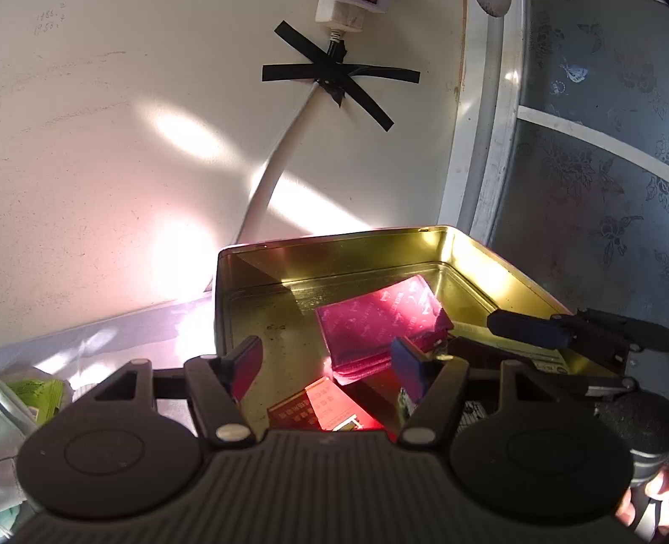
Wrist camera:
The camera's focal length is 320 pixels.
(1) Tell me how far it is between the point at x=64, y=217 and the point at x=448, y=73. In centimeters, please. A rough figure will do.
Solution: 57 centimetres
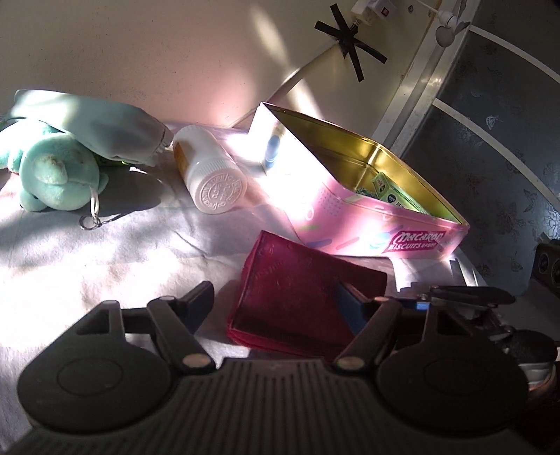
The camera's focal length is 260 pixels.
(2) Tell me how far it is between the point at x=263, y=68 and the point at x=283, y=343. In centimeters, please. A rough figure will do.
Solution: 45 centimetres
